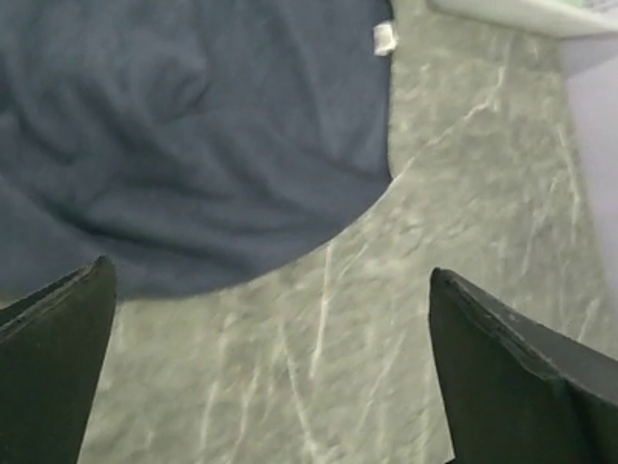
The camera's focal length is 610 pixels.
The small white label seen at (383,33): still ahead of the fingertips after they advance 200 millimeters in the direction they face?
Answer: Yep
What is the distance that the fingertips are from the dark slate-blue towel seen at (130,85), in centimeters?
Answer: 27.1 centimeters
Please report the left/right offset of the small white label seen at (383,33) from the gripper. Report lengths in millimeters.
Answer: Right: 82 millimeters
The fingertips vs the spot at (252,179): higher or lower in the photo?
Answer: Lower
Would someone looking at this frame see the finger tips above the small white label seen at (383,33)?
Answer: Nope
